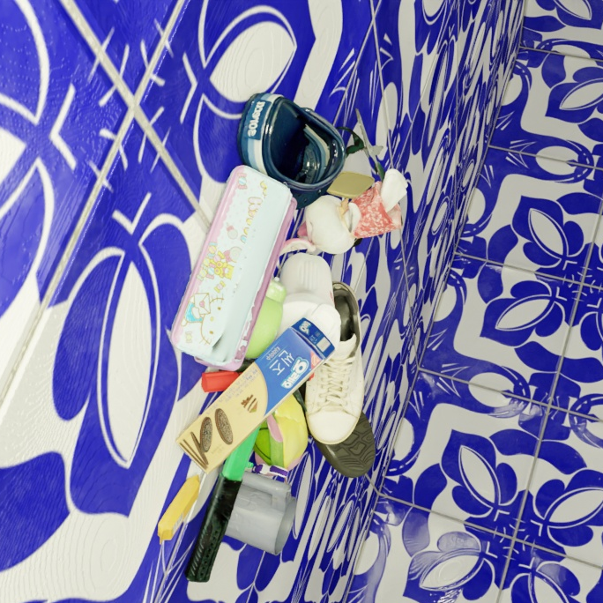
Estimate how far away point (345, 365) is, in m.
1.123
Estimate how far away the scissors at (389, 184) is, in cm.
125.6
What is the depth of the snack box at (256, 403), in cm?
92.1
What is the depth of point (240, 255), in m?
0.840
